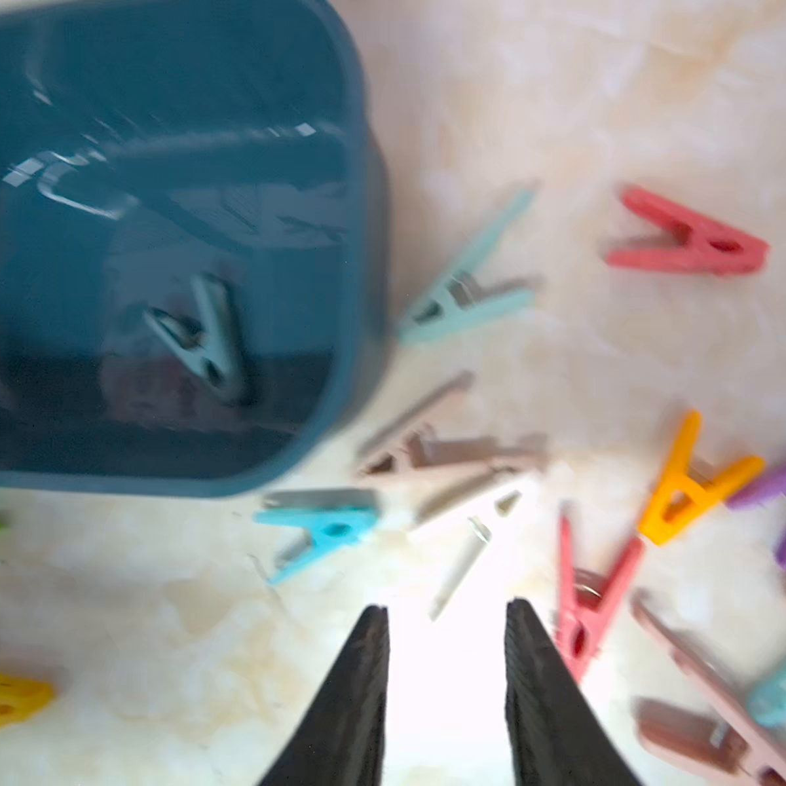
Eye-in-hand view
Question: Are the gripper's fingertips right or left of the red clothespin near (717, 249) from this viewpoint? Format: JSON
Answer: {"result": "left"}

Question: Which horizontal direction does the red clothespin near (717, 249) take toward the blue pin near (450, 306) in this image, right or left? Format: JSON
Answer: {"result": "left"}

Question: Picture the gripper moving 0.2 meters forward the way it points: would its fingertips end up past the red clothespin near (717, 249)? Format: JSON
Answer: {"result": true}

